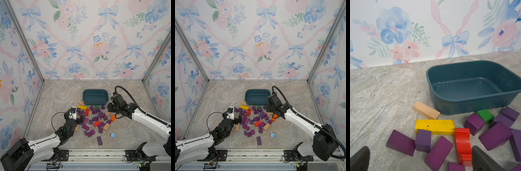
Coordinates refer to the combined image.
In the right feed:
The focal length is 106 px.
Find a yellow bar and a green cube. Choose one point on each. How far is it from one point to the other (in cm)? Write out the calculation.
Yellow bar: pixel (434, 127), depth ≈ 24.2 cm
Green cube: pixel (485, 116), depth ≈ 25.5 cm
Difference in the image plane ≈ 12.6 cm
Depth difference = 25.5 − 24.2 = 1.3 cm
Straight-line distance = √(difference in the image plane² + depth difference²) = √(12.6² + 1.3²) = 12.7 cm
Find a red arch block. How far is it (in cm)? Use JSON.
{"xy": [462, 141], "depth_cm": 21.4}
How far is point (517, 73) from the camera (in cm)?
41.3
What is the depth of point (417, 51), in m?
0.540
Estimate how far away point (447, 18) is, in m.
0.478
